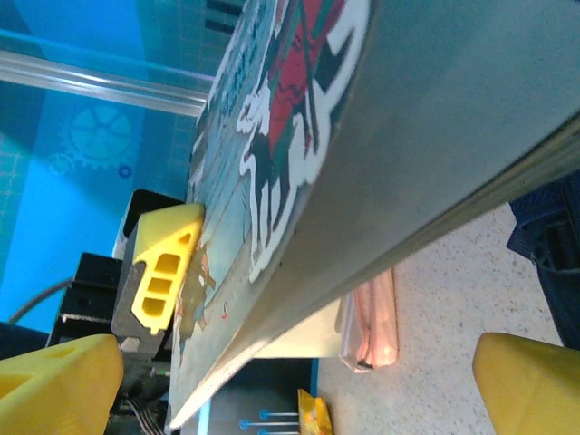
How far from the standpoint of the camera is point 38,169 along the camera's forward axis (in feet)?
2.251

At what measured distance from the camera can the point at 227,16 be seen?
554 mm

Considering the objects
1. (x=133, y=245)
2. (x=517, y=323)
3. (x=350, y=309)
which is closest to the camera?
(x=133, y=245)

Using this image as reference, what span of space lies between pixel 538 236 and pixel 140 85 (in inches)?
29.84

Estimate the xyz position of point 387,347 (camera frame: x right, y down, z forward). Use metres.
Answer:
(0.119, 0.157, 0.438)

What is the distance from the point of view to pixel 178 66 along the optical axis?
26.92 inches

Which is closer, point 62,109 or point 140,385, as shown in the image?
point 140,385

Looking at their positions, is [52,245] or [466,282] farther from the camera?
[52,245]

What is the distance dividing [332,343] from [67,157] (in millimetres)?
622

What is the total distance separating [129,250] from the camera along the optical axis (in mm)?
177

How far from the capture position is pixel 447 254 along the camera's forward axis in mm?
374

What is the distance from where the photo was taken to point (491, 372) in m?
0.086

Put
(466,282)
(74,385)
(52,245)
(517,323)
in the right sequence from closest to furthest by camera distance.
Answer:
(74,385) < (517,323) < (466,282) < (52,245)

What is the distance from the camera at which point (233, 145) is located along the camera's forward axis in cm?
15.2

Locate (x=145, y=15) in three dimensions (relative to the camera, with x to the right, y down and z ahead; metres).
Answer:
(-0.235, -0.331, 0.565)

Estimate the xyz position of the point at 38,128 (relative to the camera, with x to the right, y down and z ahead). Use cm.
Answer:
(-50.3, -18.5, 69.8)

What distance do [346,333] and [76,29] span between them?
67.3 cm

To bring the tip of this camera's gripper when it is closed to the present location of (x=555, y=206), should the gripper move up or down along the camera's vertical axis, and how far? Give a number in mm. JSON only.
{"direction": "up", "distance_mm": 43}

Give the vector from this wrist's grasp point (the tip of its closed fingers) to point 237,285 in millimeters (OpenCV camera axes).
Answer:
(-17, -16, 9)

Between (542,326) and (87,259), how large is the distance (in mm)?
319

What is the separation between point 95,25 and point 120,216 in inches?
13.49

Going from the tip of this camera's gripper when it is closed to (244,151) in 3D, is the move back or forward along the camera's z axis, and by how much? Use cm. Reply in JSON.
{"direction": "forward", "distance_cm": 3.8}

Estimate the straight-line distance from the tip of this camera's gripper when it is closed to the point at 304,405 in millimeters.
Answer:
622

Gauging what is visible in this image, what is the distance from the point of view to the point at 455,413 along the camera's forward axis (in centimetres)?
33.7

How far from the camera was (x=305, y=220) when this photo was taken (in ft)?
0.240

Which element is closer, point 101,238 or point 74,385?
point 74,385

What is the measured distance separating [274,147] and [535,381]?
8.2cm
